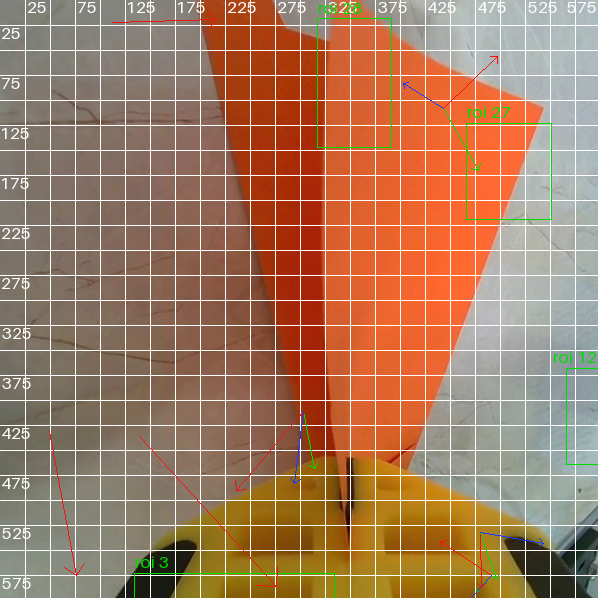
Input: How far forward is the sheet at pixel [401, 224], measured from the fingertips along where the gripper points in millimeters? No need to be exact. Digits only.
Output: 73
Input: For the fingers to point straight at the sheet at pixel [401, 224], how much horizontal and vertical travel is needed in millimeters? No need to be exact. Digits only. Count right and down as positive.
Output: 16, -29
